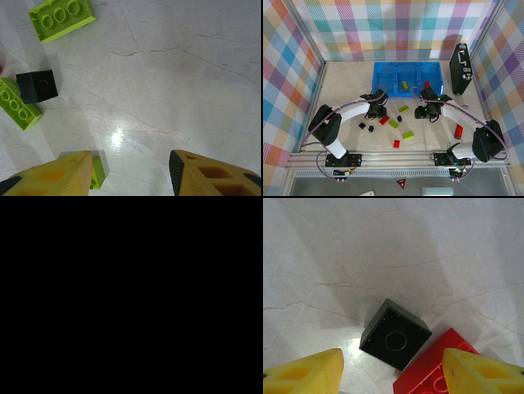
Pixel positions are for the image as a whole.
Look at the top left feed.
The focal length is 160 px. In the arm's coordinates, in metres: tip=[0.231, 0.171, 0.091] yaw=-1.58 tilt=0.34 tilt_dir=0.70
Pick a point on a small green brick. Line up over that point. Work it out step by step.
Small green brick: at (97, 171)
Where the gripper would land: (147, 116)
Gap right in the picture ≈ -0.056 m
Gap up in the picture ≈ -0.068 m
Picture right, in the arm's axes = (cos(yaw), sin(yaw)) = (cos(-1.58), sin(-1.58)) = (-0.009, -1.000)
Picture up, in the arm's axes = (-sin(yaw), cos(yaw)) = (1.000, -0.009)
Move = gap right × picture right + gap up × picture up = -0.056 × (-0.009, -1.000) + (-0.068) × (1.000, -0.009) = (-0.067, 0.057) m
Target = tip + move = (0.231, 0.171) + (-0.067, 0.057) = (0.164, 0.228) m
Length of the move = √((-0.067)² + 0.057²) = 0.088 m
Lined up already (within 0.02 m)? 0.088 ≥ 0.02, so no
